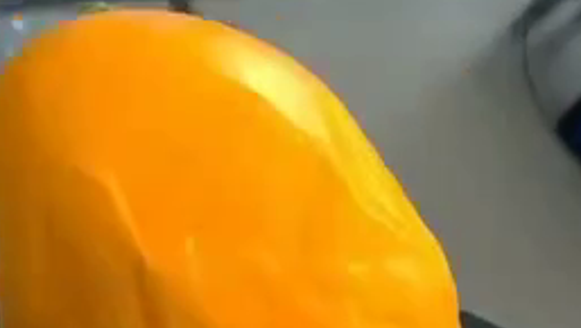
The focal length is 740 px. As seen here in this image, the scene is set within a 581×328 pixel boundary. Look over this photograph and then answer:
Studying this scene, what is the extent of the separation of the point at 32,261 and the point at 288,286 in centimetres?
2.5

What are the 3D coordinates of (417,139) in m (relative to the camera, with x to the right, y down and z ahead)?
(0.364, -0.071, 2.304)

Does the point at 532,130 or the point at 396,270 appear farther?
the point at 532,130

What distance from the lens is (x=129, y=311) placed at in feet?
0.215

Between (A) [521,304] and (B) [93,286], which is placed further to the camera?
(A) [521,304]

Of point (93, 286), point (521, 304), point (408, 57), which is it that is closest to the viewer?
point (93, 286)

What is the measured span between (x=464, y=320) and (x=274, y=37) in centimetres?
220.0

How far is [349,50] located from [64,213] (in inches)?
93.51

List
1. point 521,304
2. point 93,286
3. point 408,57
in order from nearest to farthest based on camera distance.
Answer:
point 93,286 → point 521,304 → point 408,57

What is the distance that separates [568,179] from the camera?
8.453ft

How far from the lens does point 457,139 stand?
2.409 meters

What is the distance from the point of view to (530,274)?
7.159ft

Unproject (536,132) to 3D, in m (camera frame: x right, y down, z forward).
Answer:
(0.809, -0.101, 2.659)

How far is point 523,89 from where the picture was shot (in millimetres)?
2774

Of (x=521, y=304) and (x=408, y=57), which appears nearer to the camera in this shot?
(x=521, y=304)

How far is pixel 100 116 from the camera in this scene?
0.075 meters

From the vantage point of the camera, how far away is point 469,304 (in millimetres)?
1980

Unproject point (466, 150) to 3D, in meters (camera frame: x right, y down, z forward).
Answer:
(0.527, -0.038, 2.396)

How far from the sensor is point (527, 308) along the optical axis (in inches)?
82.19

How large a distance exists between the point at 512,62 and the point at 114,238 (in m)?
2.925

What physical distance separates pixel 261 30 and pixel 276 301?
2.214 m

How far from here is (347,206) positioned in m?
0.077
